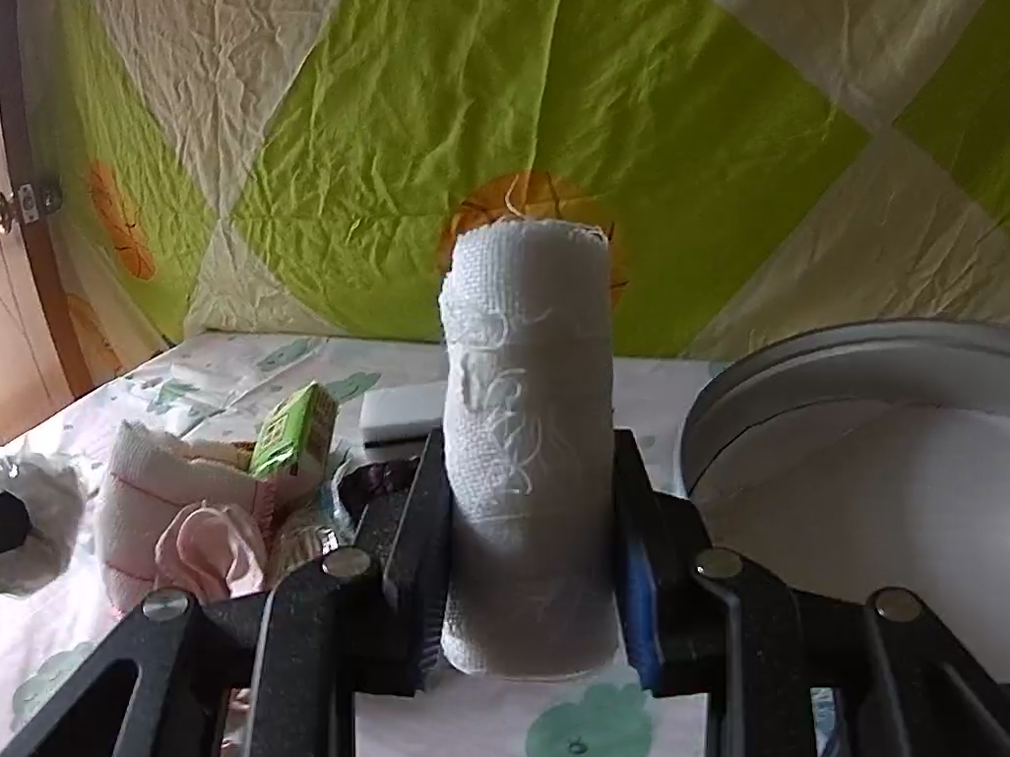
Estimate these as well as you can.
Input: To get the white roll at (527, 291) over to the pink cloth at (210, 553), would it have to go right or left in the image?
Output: Left
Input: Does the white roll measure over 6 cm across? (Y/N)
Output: N
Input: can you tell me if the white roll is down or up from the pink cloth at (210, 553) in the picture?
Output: Up
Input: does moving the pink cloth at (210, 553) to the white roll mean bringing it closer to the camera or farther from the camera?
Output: Closer
